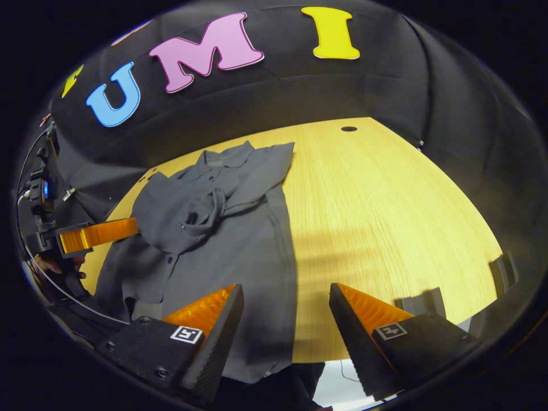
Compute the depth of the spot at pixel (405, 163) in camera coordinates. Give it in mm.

331mm.

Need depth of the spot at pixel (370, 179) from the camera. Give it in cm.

31.8cm.

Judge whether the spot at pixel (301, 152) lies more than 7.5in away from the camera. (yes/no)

Yes.

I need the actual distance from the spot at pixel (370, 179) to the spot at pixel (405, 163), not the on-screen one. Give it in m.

0.125m.

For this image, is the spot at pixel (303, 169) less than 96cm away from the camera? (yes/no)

Yes.

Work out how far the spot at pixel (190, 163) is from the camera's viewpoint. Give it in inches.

25.1in.

